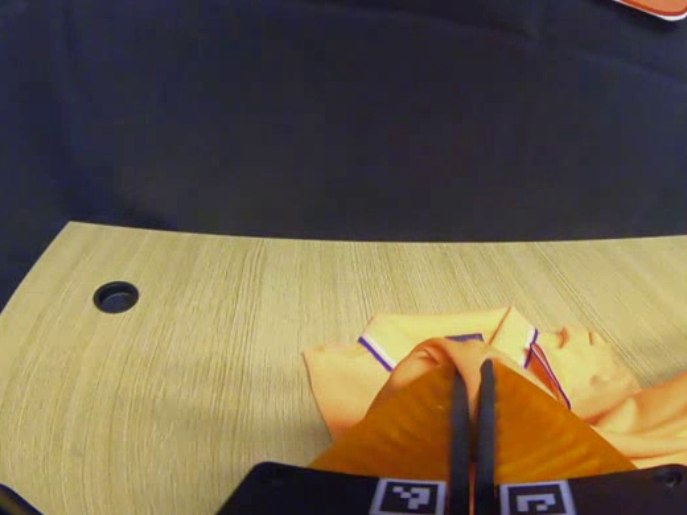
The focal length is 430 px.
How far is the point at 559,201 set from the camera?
0.511 m

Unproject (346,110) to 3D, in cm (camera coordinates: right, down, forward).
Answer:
(-0.2, -17.5, 42.6)

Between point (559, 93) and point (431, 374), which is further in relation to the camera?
point (559, 93)

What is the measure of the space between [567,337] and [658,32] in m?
0.432

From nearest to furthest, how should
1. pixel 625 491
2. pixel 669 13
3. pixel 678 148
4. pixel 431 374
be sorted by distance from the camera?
pixel 625 491 < pixel 431 374 < pixel 669 13 < pixel 678 148

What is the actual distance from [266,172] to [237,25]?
18.9 cm

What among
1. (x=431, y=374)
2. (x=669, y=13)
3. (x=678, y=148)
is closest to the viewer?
(x=431, y=374)

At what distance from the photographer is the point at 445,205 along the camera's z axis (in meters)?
0.514

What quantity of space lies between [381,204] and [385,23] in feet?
0.793

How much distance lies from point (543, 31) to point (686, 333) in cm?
44.9

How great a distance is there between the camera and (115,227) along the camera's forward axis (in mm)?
531

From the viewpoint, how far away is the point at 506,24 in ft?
1.147

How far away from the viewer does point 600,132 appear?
1.428 feet

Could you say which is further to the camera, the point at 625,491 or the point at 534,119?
the point at 534,119

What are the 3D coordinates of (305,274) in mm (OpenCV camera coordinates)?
(-44, 22, 493)

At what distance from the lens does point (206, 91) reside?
409 mm

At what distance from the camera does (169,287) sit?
1.486ft

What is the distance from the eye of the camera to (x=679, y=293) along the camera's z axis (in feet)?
1.463

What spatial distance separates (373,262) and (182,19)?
1.257ft

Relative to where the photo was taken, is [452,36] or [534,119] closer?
[452,36]

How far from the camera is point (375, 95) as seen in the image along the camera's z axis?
1.360ft

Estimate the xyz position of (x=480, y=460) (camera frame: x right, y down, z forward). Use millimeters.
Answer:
(28, 58, 90)
